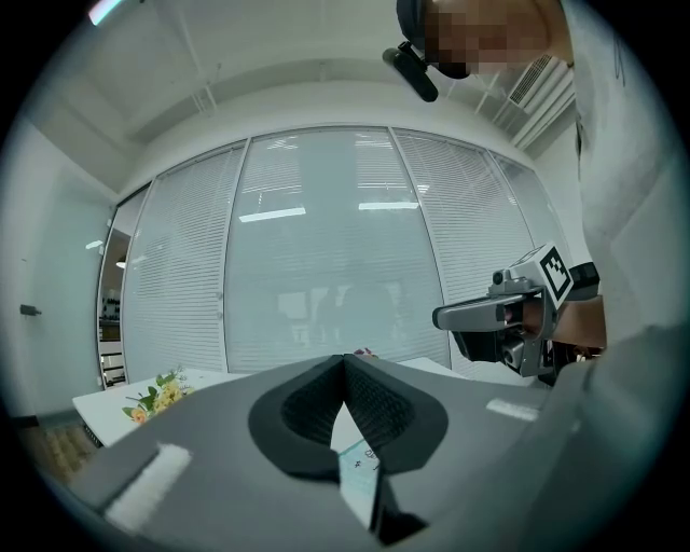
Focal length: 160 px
From where the camera is, is the surface at (295, 126) the more distant one compared to the surface at (336, 288)?
=> yes
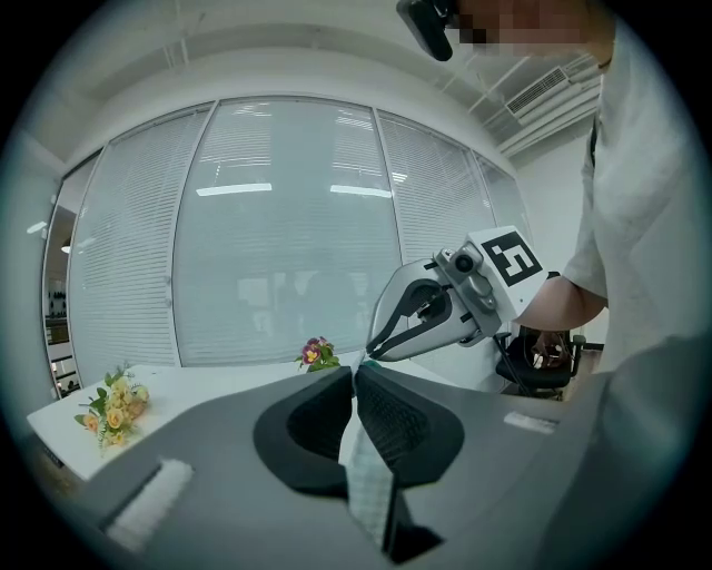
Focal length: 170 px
From where the camera is, is the surface at (367, 287) the more distant one compared to the surface at (265, 303)?
=> yes
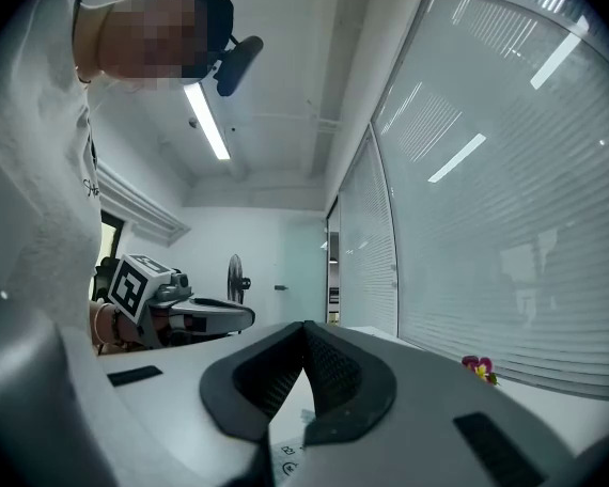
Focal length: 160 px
From where the camera is, is the surface at (284, 269) the more distant one compared to the surface at (263, 107)?
=> yes
